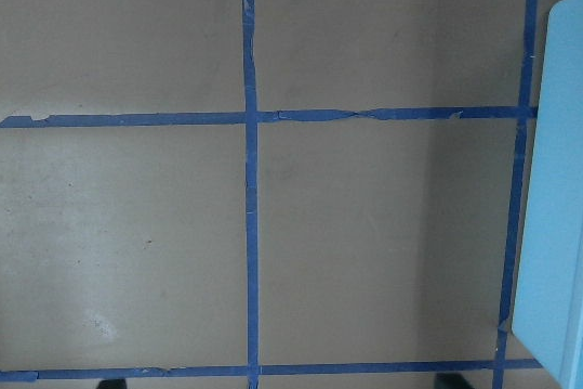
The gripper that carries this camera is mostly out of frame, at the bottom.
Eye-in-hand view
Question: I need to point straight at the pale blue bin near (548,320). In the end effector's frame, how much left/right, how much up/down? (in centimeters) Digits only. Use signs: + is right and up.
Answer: 24.3, -6.5

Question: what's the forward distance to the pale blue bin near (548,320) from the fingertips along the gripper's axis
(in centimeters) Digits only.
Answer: 25.0

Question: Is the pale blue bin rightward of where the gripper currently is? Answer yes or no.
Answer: yes

